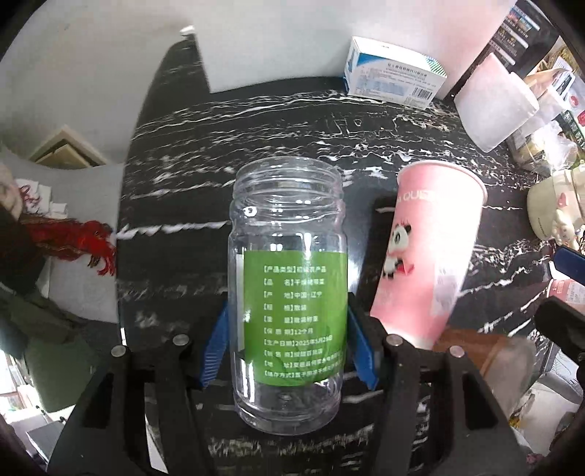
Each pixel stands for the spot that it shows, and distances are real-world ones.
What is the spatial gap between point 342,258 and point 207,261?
14.5 cm

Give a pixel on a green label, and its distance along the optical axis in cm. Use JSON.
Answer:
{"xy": [286, 289], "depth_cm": 8.6}

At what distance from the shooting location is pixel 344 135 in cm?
23.2

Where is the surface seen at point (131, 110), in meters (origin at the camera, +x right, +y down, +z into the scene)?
(-0.440, -0.346, 0.445)

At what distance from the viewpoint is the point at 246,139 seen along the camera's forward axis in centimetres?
23.0

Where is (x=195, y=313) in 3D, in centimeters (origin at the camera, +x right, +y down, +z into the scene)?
(-8.8, 7.4, 19.1)

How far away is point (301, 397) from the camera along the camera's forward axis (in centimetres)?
8.1

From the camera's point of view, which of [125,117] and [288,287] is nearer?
[288,287]

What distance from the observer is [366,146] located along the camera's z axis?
0.229 metres

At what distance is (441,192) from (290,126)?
0.571 feet

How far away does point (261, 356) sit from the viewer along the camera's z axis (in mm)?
84

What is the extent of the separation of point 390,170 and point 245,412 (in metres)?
0.250

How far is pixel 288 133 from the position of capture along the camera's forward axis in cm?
23.1

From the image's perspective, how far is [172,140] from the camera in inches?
9.11

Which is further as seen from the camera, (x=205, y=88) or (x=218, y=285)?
(x=205, y=88)

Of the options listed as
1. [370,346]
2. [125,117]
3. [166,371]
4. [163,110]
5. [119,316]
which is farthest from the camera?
[125,117]

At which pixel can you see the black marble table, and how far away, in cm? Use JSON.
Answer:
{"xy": [255, 121], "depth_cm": 23.5}

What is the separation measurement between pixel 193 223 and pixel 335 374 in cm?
18.3

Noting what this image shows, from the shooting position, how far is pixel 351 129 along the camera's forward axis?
0.769 feet
